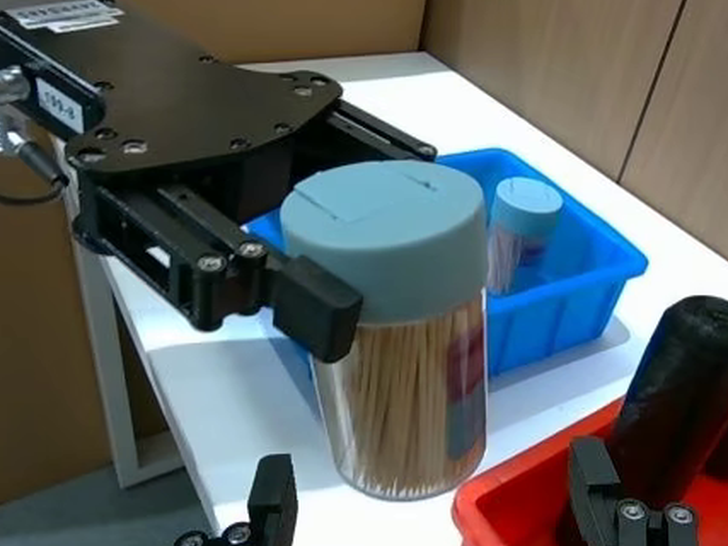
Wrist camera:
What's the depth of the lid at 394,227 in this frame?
about 14.7 centimeters

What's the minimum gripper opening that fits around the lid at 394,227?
about 4.5 centimeters

